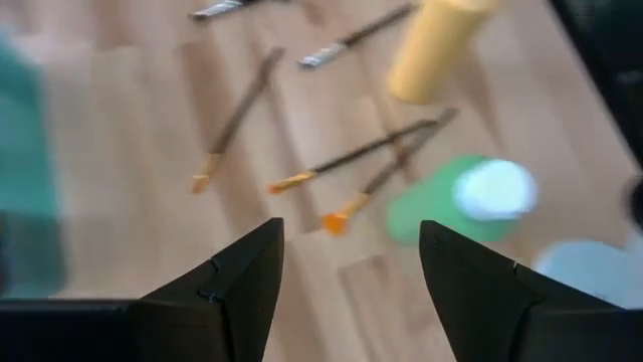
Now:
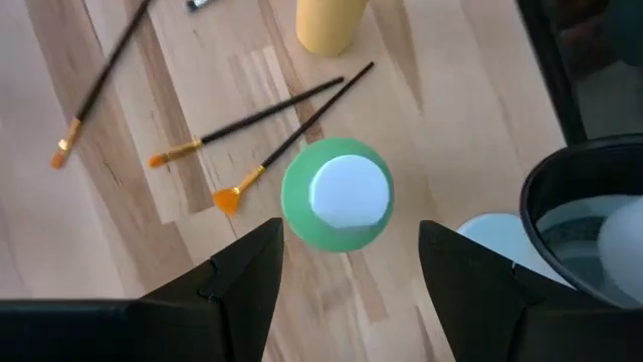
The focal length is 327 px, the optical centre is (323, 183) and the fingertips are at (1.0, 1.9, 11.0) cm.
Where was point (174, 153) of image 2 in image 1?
[290, 182]
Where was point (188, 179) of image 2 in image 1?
[301, 204]
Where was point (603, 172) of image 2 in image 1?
out of view
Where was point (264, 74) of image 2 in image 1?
[364, 119]
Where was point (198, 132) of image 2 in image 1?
[311, 164]
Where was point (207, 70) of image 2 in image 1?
[317, 116]
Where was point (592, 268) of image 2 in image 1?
out of view
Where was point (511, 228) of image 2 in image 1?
[598, 255]
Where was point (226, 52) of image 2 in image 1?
[332, 102]
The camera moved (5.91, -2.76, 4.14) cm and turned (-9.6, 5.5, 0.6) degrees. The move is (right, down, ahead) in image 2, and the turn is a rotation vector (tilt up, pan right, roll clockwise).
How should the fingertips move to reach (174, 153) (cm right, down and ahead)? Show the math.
Match in image 1: (290, 182)
Lens distortion: small
Corrected for the turn = (290, 182) rotated by (9.6, -5.5, -0.6) degrees = (257, 127)
Disparity in x = 257 - 174 = 83 px
Pixels from centre = 257 - 323 = -66 px
Depth = (focal length * move right - pixels from centre * move ahead) / disparity = (327 * 5.91 - (-66) * 4.14) / 83 = (1932.57 - (-273.24)) / 83 = 2205.81 / 83 = 26.6 cm
Right of the camera = (x - centre x) * depth / focal length = (174 - 323) * 26.6 / 327 = -12.1 cm
Down from the camera = (y - centre y) * depth / focal length = (153 - 183) * 26.6 / 327 = -2.4 cm
From the fingertips = (right, down, depth) - fingertips = (-12.1, -2.4, 26.6) - (1.0, 1.9, 11.0) = (-13.1, -4.3, 15.6) cm
Between the fingers? no
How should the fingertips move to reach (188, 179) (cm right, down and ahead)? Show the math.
Match in image 1: (301, 204)
Lens distortion: small
Corrected for the turn = (301, 204) rotated by (9.6, -5.5, -0.6) degrees = (269, 149)
Disparity in x = 269 - 188 = 81 px
Pixels from centre = 269 - 323 = -54 px
Depth = (focal length * move right - pixels from centre * move ahead) / disparity = (327 * 5.91 - (-54) * 4.14) / 81 = (1932.57 - (-223.56)) / 81 = 2156.13 / 81 = 26.6 cm
Right of the camera = (x - centre x) * depth / focal length = (188 - 323) * 26.6 / 327 = -11.0 cm
Down from the camera = (y - centre y) * depth / focal length = (179 - 183) * 26.6 / 327 = -0.3 cm
From the fingertips = (right, down, depth) - fingertips = (-11.0, -0.3, 26.6) - (1.0, 1.9, 11.0) = (-12.0, -2.2, 15.6) cm
Between the fingers? no
